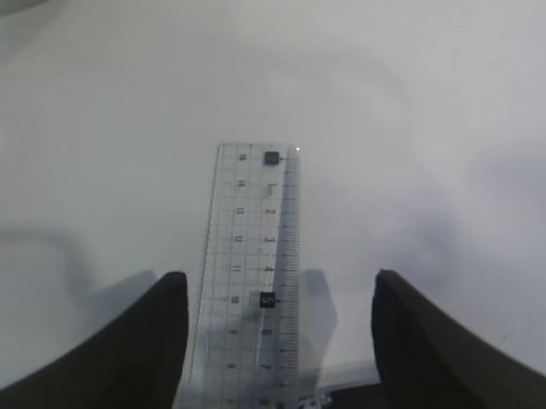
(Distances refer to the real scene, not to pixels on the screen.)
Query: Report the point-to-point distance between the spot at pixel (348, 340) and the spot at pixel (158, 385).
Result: A straight line from the spot at pixel (348, 340) to the spot at pixel (158, 385) would be 3 in long.
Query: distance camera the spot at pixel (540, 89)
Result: Seen from the camera, the spot at pixel (540, 89) lies at a depth of 7 in.
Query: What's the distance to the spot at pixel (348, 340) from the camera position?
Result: The distance between the lens and the spot at pixel (348, 340) is 6 in.
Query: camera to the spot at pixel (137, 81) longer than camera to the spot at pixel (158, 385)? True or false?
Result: True
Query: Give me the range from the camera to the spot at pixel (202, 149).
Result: The spot at pixel (202, 149) has a depth from the camera of 6 in.
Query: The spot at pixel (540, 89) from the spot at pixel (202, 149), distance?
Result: Straight-line distance, the spot at pixel (540, 89) to the spot at pixel (202, 149): 5 in.
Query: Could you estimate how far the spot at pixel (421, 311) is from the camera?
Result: Looking through the camera, the spot at pixel (421, 311) is about 4 in away.
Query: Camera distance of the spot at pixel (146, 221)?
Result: From the viewpoint of this photo, the spot at pixel (146, 221) is 6 in away.
